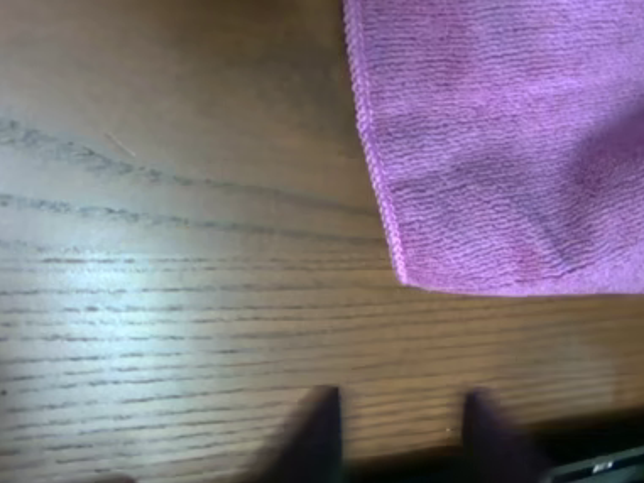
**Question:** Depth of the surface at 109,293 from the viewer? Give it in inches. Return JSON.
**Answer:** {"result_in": 7.2}

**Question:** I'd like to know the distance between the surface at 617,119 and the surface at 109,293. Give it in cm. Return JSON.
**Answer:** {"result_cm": 19.0}

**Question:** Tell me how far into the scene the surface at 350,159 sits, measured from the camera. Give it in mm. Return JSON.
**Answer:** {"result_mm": 184}

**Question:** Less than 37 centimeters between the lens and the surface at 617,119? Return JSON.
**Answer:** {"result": true}

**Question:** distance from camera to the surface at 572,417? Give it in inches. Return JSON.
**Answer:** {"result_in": 11.1}

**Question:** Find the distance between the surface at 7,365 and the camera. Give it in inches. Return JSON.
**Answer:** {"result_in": 7.2}

